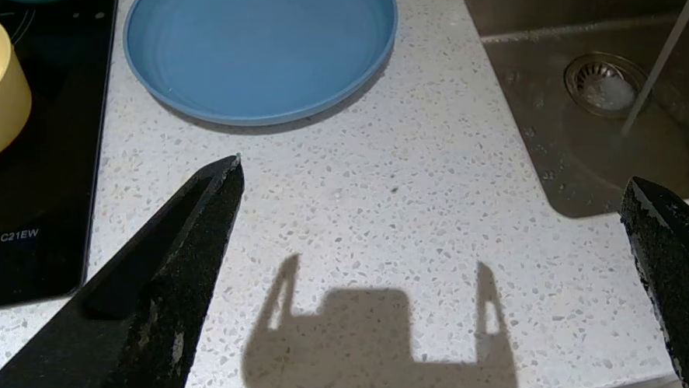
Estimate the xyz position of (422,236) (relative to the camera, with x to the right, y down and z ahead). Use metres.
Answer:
(0.049, 0.026, 0.310)

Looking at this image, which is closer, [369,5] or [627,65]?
[369,5]

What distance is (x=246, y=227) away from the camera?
0.320 metres

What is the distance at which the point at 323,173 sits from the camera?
338mm

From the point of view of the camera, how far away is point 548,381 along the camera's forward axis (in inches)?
10.32

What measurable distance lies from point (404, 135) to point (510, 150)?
7.4 cm

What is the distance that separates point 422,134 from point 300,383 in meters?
0.181

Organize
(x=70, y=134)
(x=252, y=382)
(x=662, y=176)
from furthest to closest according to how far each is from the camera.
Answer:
(x=662, y=176) > (x=70, y=134) > (x=252, y=382)

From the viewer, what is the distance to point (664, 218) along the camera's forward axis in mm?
99

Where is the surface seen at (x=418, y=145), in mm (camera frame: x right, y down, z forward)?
(51, -34, 347)

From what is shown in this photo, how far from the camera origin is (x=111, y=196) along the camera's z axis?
1.111 feet

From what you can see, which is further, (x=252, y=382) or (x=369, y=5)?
(x=369, y=5)

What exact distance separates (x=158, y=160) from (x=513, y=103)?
1.576 feet

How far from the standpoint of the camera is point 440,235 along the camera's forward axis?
31.0 cm

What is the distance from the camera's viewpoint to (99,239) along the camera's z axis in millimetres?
324

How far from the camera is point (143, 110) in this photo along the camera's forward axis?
1.227 feet

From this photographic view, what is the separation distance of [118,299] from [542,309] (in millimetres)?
255
